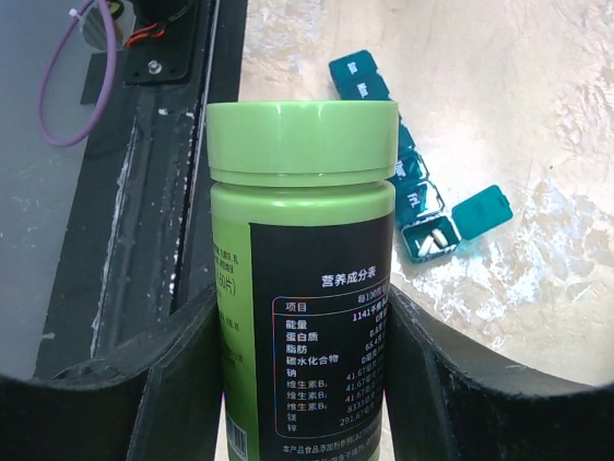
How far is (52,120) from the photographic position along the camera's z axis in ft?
1.446

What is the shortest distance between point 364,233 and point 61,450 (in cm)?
7.1

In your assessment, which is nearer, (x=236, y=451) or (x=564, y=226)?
(x=236, y=451)

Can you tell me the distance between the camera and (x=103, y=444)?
0.184 feet

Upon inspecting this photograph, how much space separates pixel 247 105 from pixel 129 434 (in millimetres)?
65

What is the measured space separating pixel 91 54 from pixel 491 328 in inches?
18.82

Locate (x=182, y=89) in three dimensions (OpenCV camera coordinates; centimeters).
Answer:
(-12.5, -14.2, 43.4)

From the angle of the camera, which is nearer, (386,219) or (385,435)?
(386,219)

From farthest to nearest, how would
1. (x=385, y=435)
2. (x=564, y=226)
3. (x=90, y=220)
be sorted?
(x=90, y=220) → (x=564, y=226) → (x=385, y=435)

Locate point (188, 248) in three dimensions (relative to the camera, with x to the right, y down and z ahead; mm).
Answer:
(-104, 16, 376)

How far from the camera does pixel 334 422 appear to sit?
0.108 meters

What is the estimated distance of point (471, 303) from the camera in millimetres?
321

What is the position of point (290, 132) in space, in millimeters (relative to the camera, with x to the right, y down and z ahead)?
(-4, -20, 91)

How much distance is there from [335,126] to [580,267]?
305 mm

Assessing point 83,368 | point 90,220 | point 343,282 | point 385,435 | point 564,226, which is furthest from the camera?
point 90,220

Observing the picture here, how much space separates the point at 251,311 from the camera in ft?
0.339

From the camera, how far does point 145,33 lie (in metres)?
0.456

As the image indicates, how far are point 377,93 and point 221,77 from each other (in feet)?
0.544

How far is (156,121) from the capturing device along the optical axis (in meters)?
0.422

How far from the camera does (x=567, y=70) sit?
0.378 m

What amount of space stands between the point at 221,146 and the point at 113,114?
0.388m

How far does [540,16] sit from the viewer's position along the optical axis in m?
0.403

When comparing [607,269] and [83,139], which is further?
[83,139]
